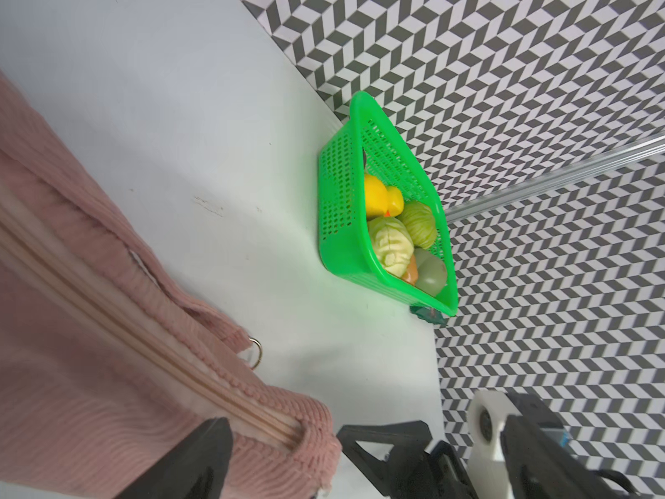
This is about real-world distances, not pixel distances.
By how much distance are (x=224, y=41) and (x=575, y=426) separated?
0.890 metres

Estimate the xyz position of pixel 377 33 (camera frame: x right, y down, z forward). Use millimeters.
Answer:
(68, -297, 423)

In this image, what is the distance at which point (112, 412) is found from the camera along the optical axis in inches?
5.44

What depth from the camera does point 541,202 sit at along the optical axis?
2.372 ft

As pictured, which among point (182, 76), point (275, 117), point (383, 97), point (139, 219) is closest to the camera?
point (139, 219)

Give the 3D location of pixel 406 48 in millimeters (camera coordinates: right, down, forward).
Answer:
(115, -290, 439)

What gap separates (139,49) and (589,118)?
2.489ft

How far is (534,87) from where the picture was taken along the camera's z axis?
1.640 feet

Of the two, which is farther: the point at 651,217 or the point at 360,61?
the point at 651,217

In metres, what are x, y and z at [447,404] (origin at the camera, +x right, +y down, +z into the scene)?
(0.308, 0.390, 0.727)

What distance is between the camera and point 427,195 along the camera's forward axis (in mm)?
561

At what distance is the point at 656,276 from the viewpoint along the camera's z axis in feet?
1.806

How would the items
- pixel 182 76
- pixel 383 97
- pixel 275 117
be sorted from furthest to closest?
1. pixel 383 97
2. pixel 275 117
3. pixel 182 76

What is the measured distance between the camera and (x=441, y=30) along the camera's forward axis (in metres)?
0.417

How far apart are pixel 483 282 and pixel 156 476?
2.735 feet

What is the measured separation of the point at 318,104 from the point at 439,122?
0.257 metres

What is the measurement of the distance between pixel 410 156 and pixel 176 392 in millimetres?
465

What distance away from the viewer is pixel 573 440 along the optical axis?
55.5cm

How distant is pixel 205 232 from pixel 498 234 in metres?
0.770

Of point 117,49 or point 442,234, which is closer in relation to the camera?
point 117,49

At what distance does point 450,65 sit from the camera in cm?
46.2

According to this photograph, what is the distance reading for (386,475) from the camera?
0.746ft

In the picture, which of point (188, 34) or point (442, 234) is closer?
point (188, 34)
